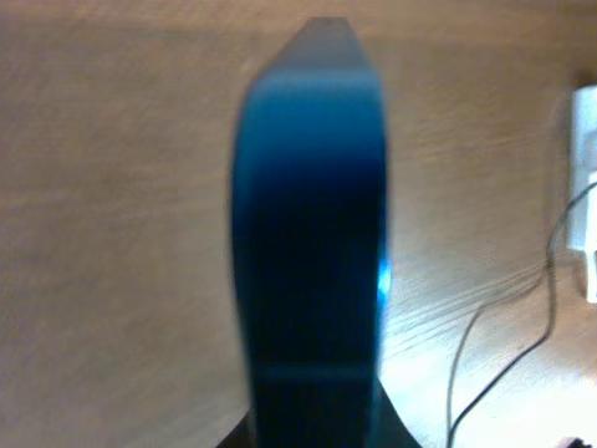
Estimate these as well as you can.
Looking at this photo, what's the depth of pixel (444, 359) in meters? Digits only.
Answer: 0.400
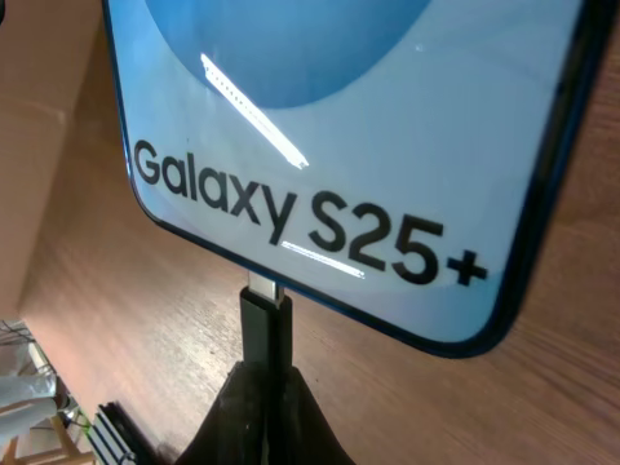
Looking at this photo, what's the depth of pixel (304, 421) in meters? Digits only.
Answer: 0.065
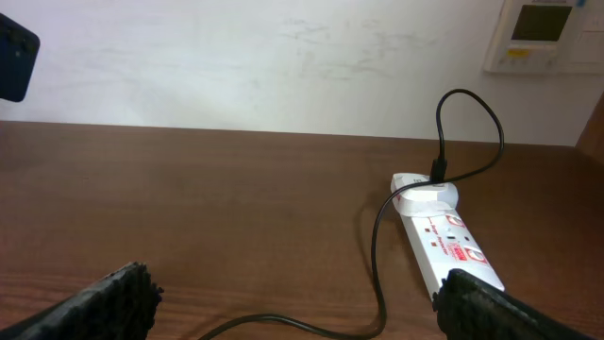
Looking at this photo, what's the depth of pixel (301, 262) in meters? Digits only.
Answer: 0.328
